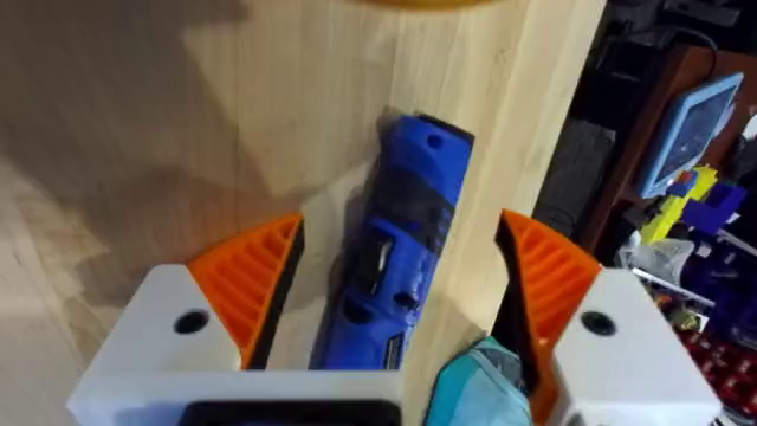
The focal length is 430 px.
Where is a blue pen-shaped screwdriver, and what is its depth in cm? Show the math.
Pixel: (396, 256)
Edge pixels: (360, 237), (438, 260)
Apparent size = sqrt((438 - 360)^2 + (260 - 237)^2) = 81 px
True size ≈ 4.0 cm
Distance = focal length * true size / apparent size = 430 * 4.0 / 81 = 21.2 cm
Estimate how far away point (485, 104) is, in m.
0.248
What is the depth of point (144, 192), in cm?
14.6
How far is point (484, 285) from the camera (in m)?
0.372
